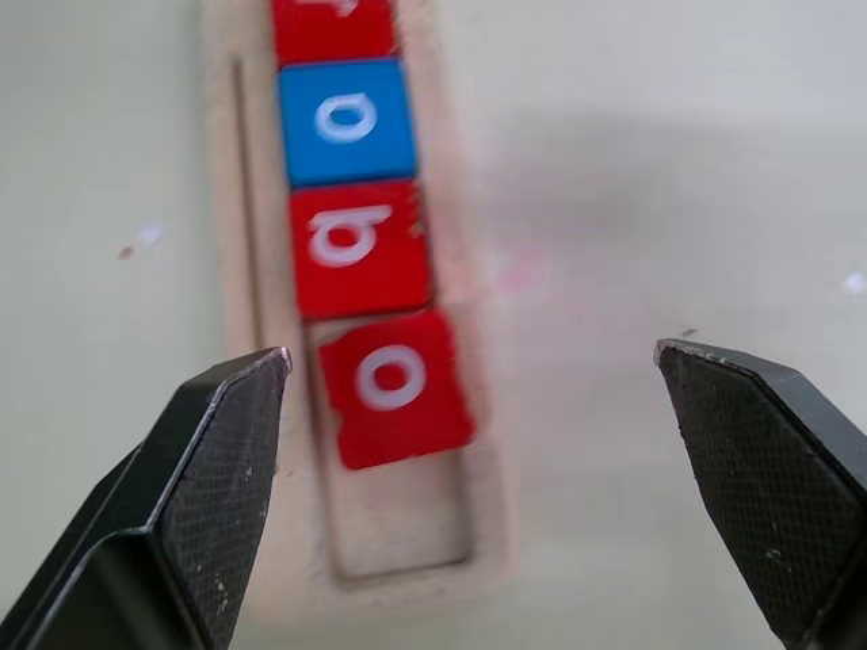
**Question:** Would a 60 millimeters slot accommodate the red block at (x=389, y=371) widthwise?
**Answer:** Yes.

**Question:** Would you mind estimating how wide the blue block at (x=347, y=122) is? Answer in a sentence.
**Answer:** The estimated width of the blue block at (x=347, y=122) is 30 millimeters.

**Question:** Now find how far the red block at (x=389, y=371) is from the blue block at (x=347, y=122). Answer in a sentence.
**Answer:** The distance of the blue block at (x=347, y=122) from the red block at (x=389, y=371) is about 61 millimeters.

